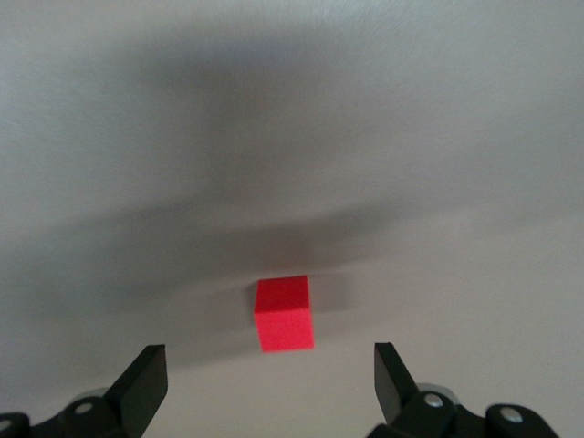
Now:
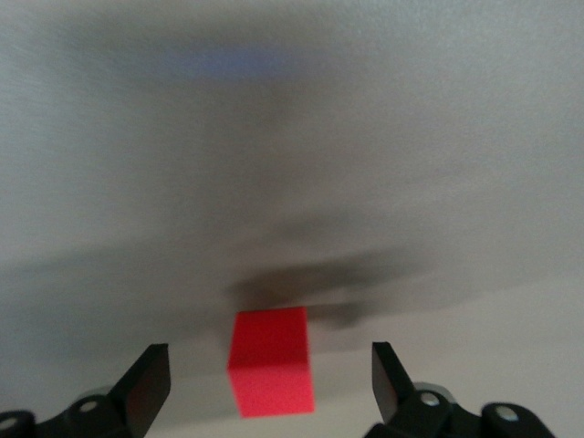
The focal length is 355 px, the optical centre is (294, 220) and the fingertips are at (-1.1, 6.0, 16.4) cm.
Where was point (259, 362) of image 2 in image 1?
[275, 308]
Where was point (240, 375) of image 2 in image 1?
[262, 317]
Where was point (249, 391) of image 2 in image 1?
[268, 331]
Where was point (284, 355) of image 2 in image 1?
[293, 303]
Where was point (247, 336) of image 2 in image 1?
[266, 293]
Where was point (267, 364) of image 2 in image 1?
[281, 309]
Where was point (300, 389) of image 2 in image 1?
[304, 326]
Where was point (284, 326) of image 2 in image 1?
[292, 287]
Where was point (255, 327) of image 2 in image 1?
[271, 288]
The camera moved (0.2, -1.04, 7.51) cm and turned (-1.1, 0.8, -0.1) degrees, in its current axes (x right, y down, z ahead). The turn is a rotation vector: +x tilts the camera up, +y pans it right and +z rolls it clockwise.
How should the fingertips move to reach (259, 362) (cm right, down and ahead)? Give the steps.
Same point in image 1: (275, 308)
Lens distortion: small
Without the rotation = (275, 308) rotated by (1.1, -0.8, 0.1) degrees = (270, 301)
Parallax in y = 301 - 362 = -61 px
Pixels from centre = 301 - 220 = 81 px
Depth = (focal length × move down - pixels from centre × move ahead) / parallax = (355 × (-1.04) - 81 × 7.51) / (-61) = (-369.2 - 608.31) / (-61) = -977.51 / (-61) = 16.0 cm
Right of the camera = (x - centre x) × depth / focal length = (259 - 294) × 16.0 / 355 = -1.6 cm
Down from the camera = (y - centre y) × depth / focal length = (362 - 220) × 16.0 / 355 = 6.4 cm
From the fingertips = (right, down, depth) - fingertips = (-1.6, 6.4, 16.0) - (-1.1, 6.0, 16.4) = (-0.5, 0.4, -0.4) cm
Would the fingertips close on that exact spot? yes
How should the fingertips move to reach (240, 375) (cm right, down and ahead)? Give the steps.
Same point in image 1: (262, 317)
Lens distortion: small
Without the rotation = (262, 317) rotated by (1.1, -0.8, 0.1) degrees = (257, 310)
Parallax in y = 310 - 375 = -65 px
Pixels from centre = 310 - 220 = 90 px
Depth = (focal length × move down - pixels from centre × move ahead) / parallax = (355 × (-1.04) - 90 × 7.51) / (-65) = (-369.2 - 675.9) / (-65) = -1045.1 / (-65) = 16.1 cm
Right of the camera = (x - centre x) × depth / focal length = (240 - 294) × 16.1 / 355 = -2.4 cm
Down from the camera = (y - centre y) × depth / focal length = (375 - 220) × 16.1 / 355 = 7.0 cm
From the fingertips = (right, down, depth) - fingertips = (-2.4, 7.0, 16.1) - (-1.1, 6.0, 16.4) = (-1.3, 1.0, -0.3) cm
Would the fingertips close on that exact spot? maybe
